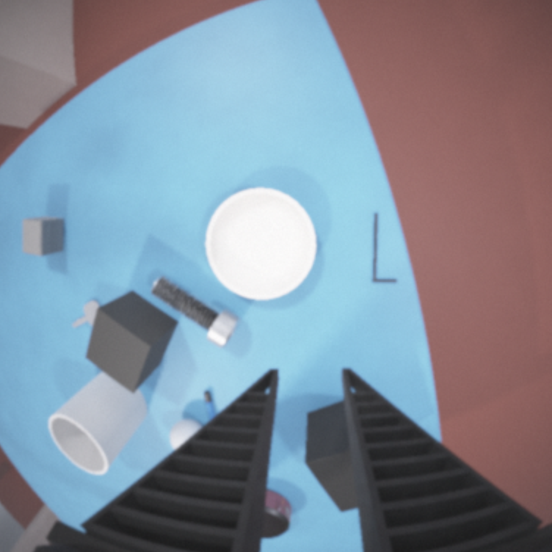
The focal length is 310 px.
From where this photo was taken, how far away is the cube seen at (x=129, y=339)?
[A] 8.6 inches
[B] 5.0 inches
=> A
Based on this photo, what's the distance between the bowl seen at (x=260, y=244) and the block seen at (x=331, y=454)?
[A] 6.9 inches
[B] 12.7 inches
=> A
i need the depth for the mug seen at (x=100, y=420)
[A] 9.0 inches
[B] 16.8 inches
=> A
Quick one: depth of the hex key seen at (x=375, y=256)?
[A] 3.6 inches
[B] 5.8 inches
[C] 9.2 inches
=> C
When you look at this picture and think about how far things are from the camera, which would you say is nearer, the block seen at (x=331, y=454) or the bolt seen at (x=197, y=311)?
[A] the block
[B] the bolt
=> A
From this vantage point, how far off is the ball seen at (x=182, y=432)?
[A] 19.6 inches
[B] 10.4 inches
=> B
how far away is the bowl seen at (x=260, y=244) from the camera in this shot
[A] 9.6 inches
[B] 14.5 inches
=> A
